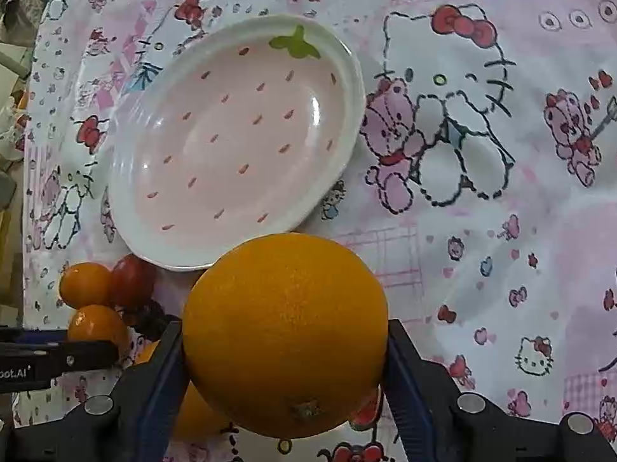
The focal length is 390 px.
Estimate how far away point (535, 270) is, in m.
0.152
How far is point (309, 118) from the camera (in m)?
0.250
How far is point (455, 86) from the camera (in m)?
0.190
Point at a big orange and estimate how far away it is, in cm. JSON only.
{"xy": [285, 334], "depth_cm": 9.2}
